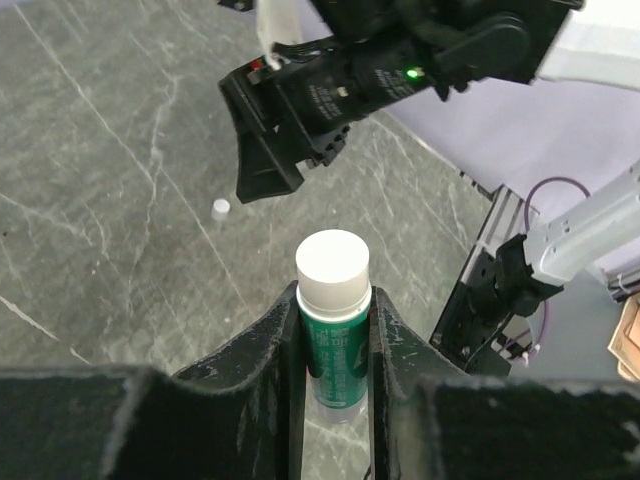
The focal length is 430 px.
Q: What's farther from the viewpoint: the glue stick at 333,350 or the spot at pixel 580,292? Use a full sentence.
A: Comparing the glue stick at 333,350 with the spot at pixel 580,292, the object at greater depth is the spot at pixel 580,292.
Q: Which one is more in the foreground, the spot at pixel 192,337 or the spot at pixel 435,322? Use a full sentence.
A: Between the spot at pixel 192,337 and the spot at pixel 435,322, the one more in the foreground is the spot at pixel 192,337.
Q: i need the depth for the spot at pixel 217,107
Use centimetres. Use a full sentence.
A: From the viewpoint of this photo, the spot at pixel 217,107 is 64.2 cm away.
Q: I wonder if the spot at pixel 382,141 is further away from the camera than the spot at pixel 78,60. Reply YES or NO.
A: YES
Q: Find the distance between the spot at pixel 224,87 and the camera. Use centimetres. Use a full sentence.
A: The distance from the camera to the spot at pixel 224,87 is 32.8 cm.
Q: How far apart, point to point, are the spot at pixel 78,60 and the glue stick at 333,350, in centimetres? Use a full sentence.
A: From the spot at pixel 78,60 to the glue stick at 333,350 it is 63.3 cm.
